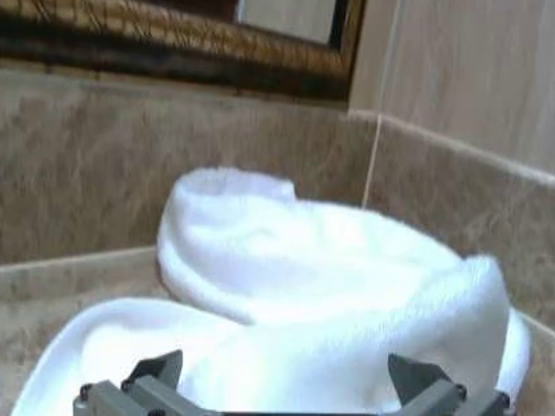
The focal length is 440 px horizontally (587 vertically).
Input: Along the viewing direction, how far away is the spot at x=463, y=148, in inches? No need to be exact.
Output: 21 in
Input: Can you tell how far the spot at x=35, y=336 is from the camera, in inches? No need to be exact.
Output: 11 in
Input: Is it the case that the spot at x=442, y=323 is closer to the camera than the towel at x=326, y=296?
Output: Yep
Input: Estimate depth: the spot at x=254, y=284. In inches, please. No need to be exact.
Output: 13 in
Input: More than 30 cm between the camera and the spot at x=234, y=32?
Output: Yep
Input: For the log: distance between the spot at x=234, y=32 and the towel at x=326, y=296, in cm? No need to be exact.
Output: 22 cm
